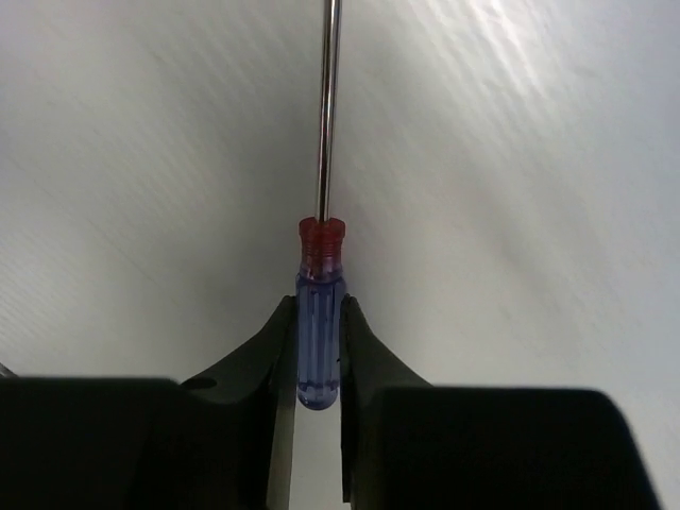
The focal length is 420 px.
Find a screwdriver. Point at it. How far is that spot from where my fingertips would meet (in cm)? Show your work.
Where the fingertips would meet: at (322, 307), depth: about 14.9 cm
Screwdriver: at (320, 287), depth: about 13.3 cm
Ahead = object depth - fingertip depth = 13.3 - 14.9 = -1.6 cm
Right of the fingertips: about 0.0 cm
Down from the fingertips: about -0.8 cm
Straight-line distance = sqrt(ahead^2 + right^2 + down^2) = sqrt((-1.6)^2 + 0.0^2 + (-0.8)^2) = 1.8 cm
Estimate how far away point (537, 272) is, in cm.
14.6
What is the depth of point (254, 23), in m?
0.117
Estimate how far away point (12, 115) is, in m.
0.134
